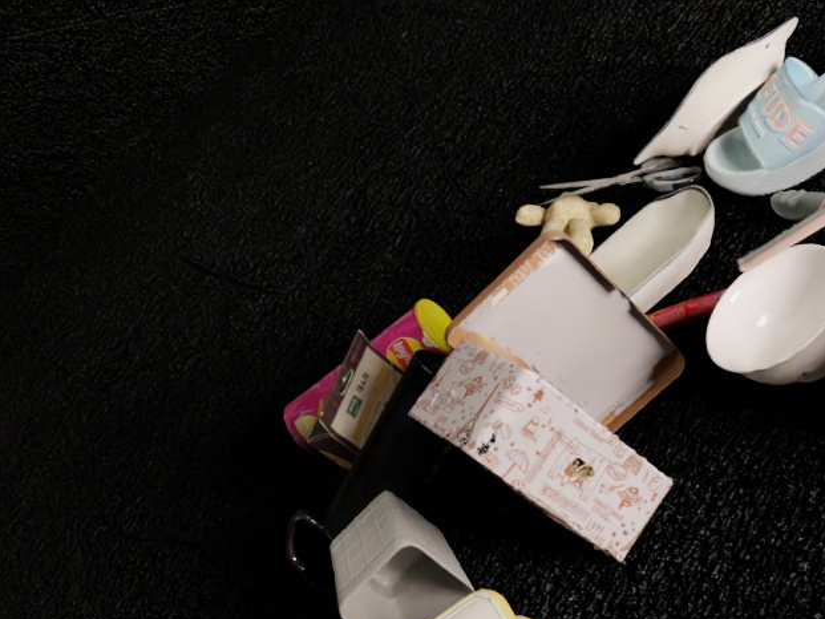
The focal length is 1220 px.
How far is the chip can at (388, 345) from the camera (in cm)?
134.1
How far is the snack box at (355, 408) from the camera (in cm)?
123.2
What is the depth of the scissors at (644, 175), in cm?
120.5
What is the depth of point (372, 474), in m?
1.093
